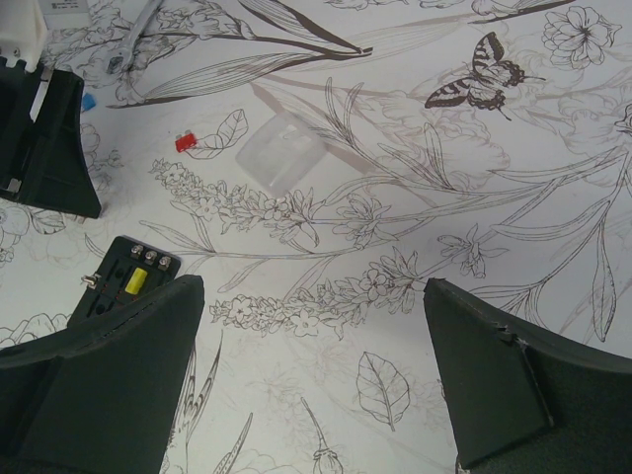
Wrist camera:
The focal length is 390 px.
camera-to-pixel (566, 51) distance: 31 centimetres.
pixel (362, 191) camera depth: 30 centimetres.
closer to viewer pixel (91, 116) vs pixel (415, 424): Pixel (415, 424).
pixel (313, 139) depth: 33 centimetres.
pixel (247, 51) camera distance: 38 centimetres.
camera range to pixel (145, 39): 42 centimetres.
estimated 3D distance, pixel (247, 51) to pixel (362, 191): 20 centimetres.
